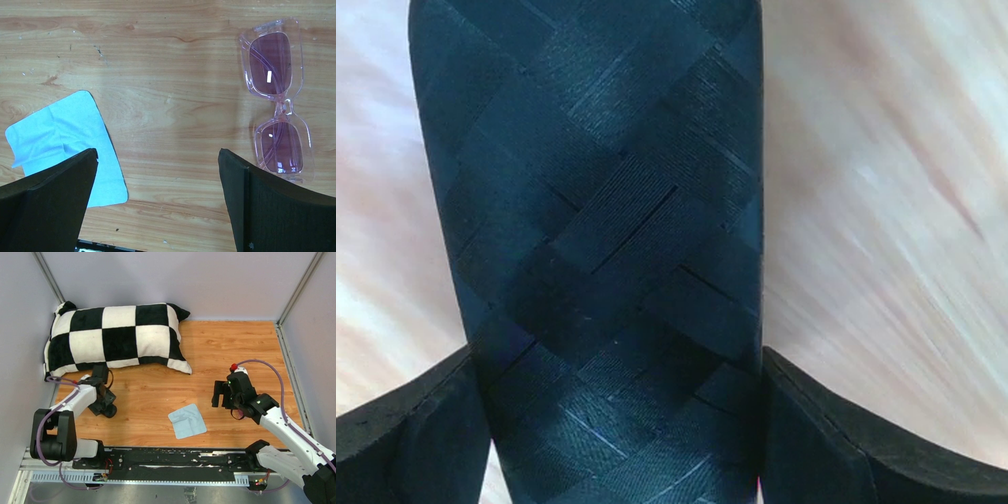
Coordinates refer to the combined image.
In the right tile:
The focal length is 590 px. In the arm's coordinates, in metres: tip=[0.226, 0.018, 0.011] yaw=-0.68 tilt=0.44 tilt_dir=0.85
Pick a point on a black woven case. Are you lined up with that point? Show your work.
Black woven case: pixel (585, 152)
Where the gripper would land: (626, 353)
Offset right in the image ≈ -0.007 m
Offset up in the image ≈ 0.057 m
Image right, in the arm's axes = (cos(yaw), sin(yaw)) = (cos(-0.68), sin(-0.68)) = (0.778, -0.629)
Image up, in the arm's axes = (-sin(yaw), cos(yaw)) = (0.629, 0.778)
Move = offset right × image right + offset up × image up = -0.007 × (0.778, -0.629) + 0.057 × (0.629, 0.778) = (0.030, 0.049) m
Goal = tip + move = (0.226, 0.018) + (0.030, 0.049) = (0.256, 0.067) m
Distance to move = √(0.030² + 0.049²) = 0.057 m
Lined up (within 0.02 m)? 0.057 ≥ 0.02, so no
